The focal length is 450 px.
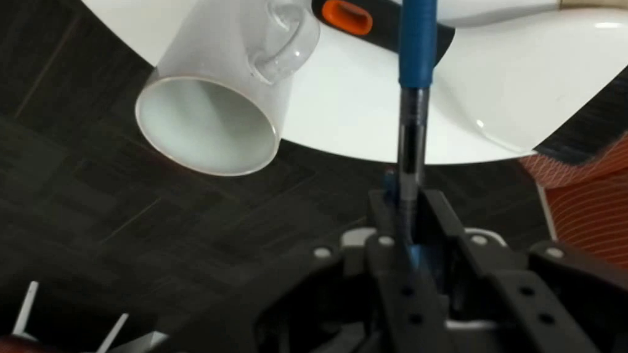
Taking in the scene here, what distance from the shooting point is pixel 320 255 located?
0.390 ft

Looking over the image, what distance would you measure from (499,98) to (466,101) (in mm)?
25

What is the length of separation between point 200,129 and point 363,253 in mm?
237

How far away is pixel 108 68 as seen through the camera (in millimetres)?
1383

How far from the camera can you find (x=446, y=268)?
5.34 inches

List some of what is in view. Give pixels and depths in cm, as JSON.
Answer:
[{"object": "mug", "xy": [226, 36], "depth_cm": 28.0}, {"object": "pen", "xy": [417, 29], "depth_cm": 13.7}]

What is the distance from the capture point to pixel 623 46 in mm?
316

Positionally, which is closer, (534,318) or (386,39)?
(534,318)

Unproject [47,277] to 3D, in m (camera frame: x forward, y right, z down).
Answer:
(2.876, -1.670, 0.633)

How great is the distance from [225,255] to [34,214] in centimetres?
93.8

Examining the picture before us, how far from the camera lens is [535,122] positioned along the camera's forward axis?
376 mm

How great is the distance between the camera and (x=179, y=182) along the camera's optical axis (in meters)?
1.85

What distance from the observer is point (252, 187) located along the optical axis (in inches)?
71.67

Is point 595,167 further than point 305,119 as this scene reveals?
Yes

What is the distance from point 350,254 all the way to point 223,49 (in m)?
0.18

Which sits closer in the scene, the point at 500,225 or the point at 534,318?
the point at 534,318

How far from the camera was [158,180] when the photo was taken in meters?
1.87

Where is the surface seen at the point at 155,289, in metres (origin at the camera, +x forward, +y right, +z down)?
(2.851, -0.987, 0.704)
